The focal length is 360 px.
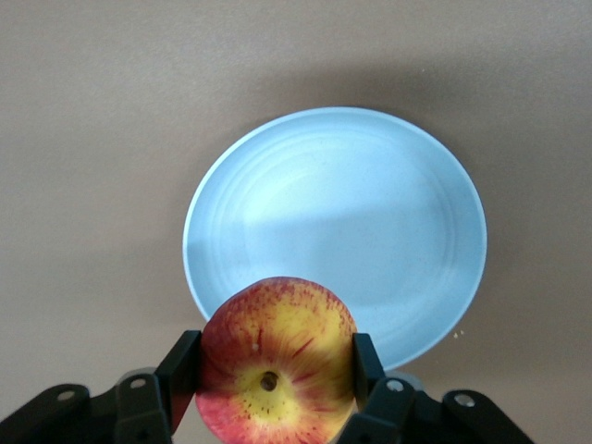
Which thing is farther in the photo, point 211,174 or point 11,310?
point 11,310

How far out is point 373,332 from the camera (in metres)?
0.278

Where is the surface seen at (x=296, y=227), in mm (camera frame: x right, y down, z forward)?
(-2, 1, 255)

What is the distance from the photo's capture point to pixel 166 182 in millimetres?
251

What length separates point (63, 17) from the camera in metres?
0.215

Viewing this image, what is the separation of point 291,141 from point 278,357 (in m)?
0.140

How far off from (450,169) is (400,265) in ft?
0.258

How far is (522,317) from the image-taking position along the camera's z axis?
0.281 metres

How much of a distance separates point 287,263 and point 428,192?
0.110 metres

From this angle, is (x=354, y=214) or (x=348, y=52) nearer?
(x=348, y=52)

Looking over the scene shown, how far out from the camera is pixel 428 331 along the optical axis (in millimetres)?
262

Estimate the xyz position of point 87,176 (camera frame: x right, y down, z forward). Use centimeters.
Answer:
(-14.9, -3.5, 25.1)

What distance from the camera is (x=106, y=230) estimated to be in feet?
0.873

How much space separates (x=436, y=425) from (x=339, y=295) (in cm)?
17.0

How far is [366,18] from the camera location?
0.210 meters

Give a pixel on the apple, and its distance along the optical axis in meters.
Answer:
(277, 333), 0.134 meters

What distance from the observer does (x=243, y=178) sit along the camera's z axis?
0.239 m

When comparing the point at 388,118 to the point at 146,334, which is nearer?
the point at 388,118
